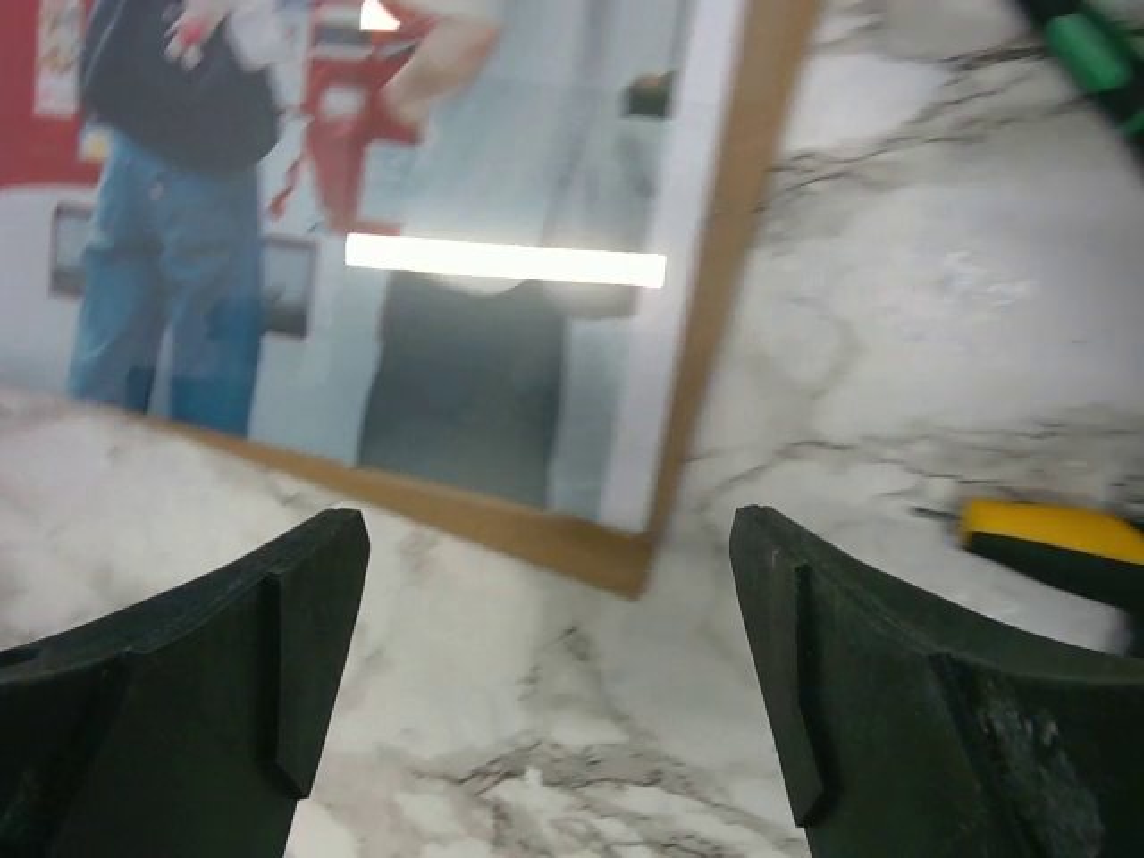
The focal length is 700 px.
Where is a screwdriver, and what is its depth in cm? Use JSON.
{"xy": [1082, 553], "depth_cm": 17.1}
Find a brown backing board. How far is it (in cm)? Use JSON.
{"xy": [605, 558], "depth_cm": 21.4}
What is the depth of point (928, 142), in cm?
18.3
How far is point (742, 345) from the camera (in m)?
0.200
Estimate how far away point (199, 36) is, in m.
0.226
